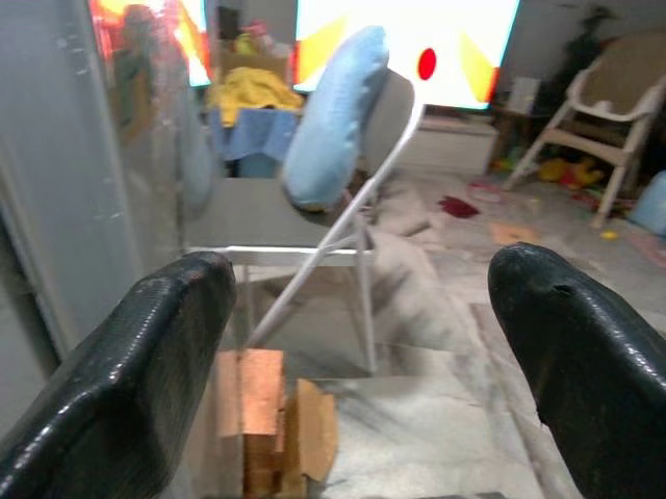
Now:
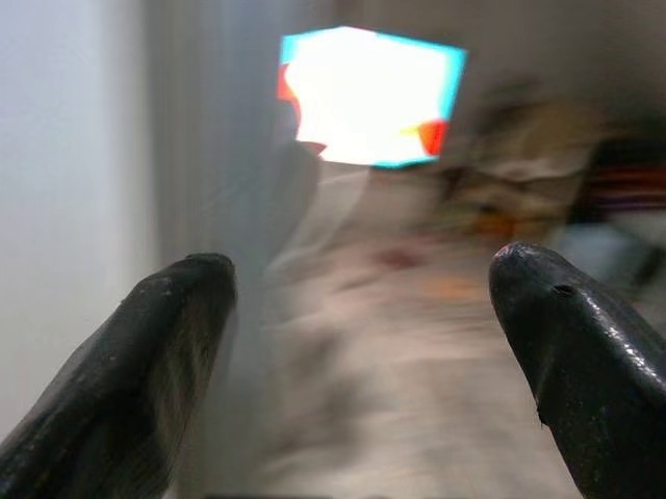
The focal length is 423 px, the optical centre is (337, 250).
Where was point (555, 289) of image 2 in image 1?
on the gripper
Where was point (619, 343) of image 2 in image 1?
on the gripper
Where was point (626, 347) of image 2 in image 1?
on the gripper
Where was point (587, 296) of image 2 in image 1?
on the gripper
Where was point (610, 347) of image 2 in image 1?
on the gripper
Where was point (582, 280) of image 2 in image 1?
on the gripper
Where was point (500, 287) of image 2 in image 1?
on the gripper
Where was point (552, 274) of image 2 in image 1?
on the gripper
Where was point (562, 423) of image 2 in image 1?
on the gripper
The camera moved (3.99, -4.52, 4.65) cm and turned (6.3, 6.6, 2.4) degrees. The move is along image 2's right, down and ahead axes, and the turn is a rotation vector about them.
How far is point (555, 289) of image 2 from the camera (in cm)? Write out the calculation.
In image 1: it moves with the camera, so can't triangulate
Depth by eye ≈ 7.8 cm
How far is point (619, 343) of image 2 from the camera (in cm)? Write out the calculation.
In image 1: it moves with the camera, so can't triangulate
Depth by eye ≈ 6.2 cm
